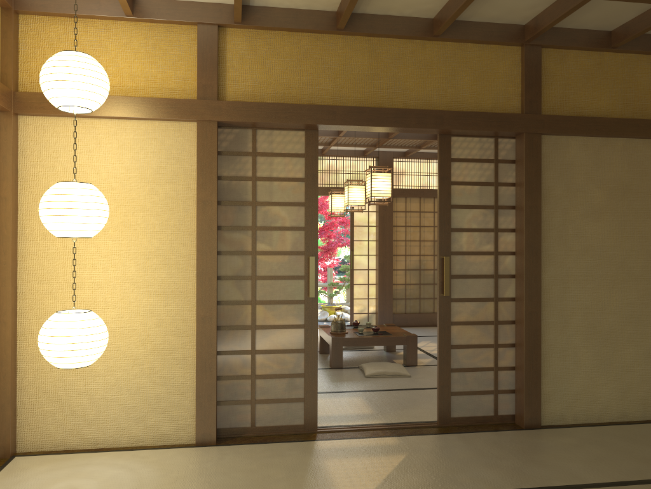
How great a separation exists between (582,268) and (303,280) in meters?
2.17

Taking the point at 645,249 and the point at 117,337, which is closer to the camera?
the point at 117,337

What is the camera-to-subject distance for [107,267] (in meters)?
3.83

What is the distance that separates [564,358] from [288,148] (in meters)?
2.65

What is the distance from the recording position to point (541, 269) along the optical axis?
14.0 ft

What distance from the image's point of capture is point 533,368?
4265 millimetres

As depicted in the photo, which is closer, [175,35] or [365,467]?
[365,467]

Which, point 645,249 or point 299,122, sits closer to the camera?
point 299,122

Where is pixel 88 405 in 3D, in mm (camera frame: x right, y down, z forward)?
(-1602, 1083, 3803)

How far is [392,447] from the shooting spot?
3.82m

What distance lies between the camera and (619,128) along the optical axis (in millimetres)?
4369

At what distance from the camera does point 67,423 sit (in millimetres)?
3778

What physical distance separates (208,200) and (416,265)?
20.9 feet

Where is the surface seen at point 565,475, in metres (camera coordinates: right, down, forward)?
(1.43, 1.37, 3.35)

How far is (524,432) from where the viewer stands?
4145 millimetres

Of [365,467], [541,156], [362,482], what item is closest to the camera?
[362,482]

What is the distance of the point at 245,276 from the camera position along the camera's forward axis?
13.4ft

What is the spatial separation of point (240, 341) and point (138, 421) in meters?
0.87

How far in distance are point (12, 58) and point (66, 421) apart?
7.88 feet

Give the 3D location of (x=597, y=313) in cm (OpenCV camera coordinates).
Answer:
(213, 54, 441)

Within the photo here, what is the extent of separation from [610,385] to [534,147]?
196 cm

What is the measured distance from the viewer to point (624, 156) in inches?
175

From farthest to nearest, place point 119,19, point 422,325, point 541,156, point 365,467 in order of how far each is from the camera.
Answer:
point 422,325 → point 541,156 → point 119,19 → point 365,467
